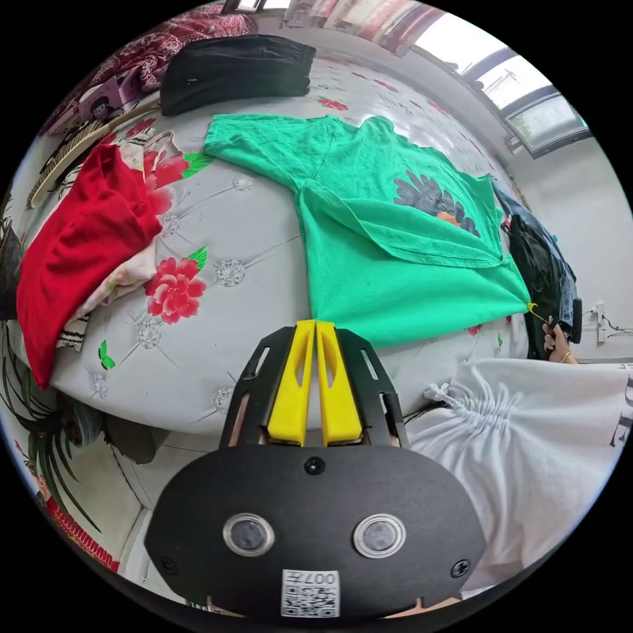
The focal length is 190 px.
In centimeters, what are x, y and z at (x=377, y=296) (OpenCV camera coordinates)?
(6.7, -2.9, 20.2)

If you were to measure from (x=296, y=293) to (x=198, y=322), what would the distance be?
3.94 inches

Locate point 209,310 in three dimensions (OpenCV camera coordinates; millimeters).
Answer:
(-103, -11, 157)

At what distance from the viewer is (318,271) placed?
0.186 m

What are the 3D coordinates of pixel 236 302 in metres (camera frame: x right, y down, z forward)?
(-0.078, -0.018, 0.166)

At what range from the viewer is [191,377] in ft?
0.475

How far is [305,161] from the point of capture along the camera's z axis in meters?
0.193

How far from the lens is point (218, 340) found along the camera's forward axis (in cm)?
15.6

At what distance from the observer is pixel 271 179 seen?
184 millimetres

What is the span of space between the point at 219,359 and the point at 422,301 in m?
0.242

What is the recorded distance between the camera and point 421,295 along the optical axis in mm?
218

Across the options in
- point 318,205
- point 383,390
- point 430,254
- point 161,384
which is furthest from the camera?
point 430,254

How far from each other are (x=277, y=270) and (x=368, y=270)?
105mm

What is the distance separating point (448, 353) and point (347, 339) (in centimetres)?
22.4

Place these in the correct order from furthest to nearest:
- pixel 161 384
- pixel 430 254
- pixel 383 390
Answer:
pixel 430 254, pixel 161 384, pixel 383 390

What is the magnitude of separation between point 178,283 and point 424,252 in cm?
30.6

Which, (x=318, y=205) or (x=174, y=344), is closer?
(x=174, y=344)

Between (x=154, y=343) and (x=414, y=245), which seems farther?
(x=414, y=245)

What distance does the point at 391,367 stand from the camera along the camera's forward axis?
0.205 meters

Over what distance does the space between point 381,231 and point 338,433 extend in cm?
23.3

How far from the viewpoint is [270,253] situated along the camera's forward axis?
0.179m

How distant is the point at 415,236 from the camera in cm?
22.7
